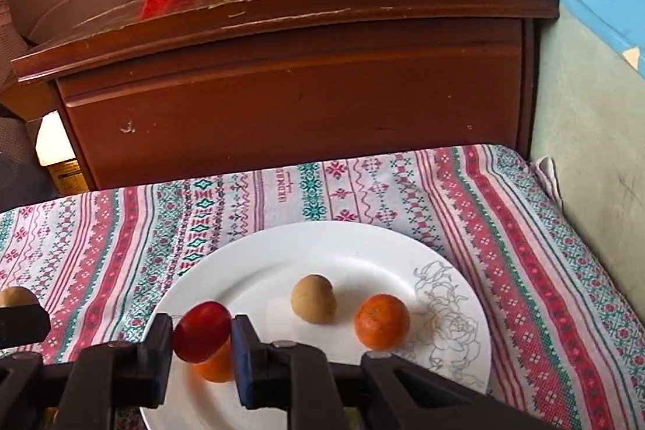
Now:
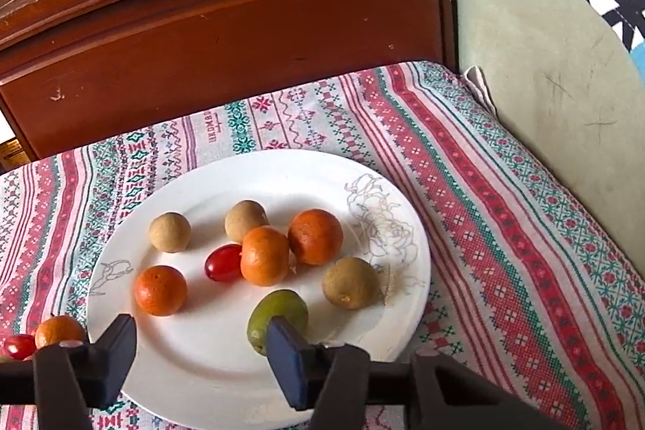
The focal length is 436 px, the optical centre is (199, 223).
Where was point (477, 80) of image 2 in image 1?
[548, 171]
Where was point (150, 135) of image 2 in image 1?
[218, 185]
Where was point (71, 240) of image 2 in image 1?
[125, 281]
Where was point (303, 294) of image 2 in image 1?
hidden
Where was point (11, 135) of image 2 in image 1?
[71, 157]
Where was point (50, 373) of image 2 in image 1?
on the gripper
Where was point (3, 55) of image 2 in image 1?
[78, 77]
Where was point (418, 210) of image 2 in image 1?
[483, 304]
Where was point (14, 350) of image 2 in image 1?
hidden
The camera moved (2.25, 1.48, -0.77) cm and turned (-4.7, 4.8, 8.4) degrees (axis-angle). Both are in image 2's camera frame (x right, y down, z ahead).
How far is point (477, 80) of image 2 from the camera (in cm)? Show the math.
Same point in image 1: (548, 171)
Lens distortion: too large to triangulate
Depth by eye ~ 31.6 cm
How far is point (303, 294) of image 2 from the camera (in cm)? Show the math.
Same point in image 1: hidden, so can't triangulate
Depth by eye ~ 23.2 cm
